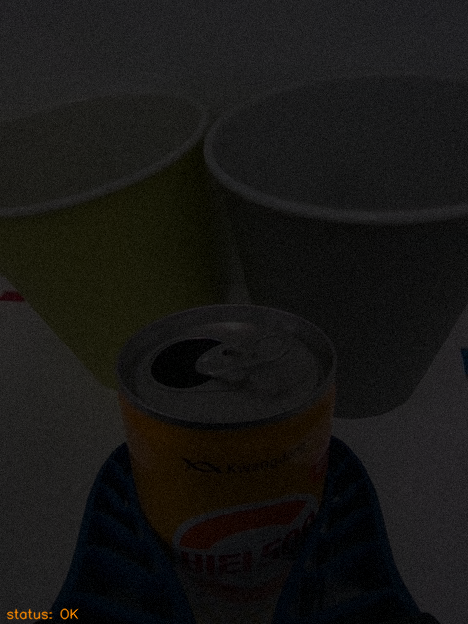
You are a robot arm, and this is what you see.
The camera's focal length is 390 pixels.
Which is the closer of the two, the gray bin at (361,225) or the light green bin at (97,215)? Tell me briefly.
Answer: The gray bin is closer to the camera.
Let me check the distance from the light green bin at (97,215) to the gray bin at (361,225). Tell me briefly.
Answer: 0.150 m or so.
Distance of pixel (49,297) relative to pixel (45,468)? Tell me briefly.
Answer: The distance is about 0.177 m.
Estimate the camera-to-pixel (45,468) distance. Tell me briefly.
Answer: Approximately 0.355 m.
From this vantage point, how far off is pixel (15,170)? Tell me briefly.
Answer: Roughly 0.345 m from the viewpoint.
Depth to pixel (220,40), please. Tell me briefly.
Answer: 0.309 m or so.
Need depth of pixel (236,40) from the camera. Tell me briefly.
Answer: About 0.307 m.
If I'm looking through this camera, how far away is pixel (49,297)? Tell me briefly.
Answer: Its depth is about 0.283 m.
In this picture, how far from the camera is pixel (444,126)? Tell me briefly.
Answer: Approximately 0.292 m.
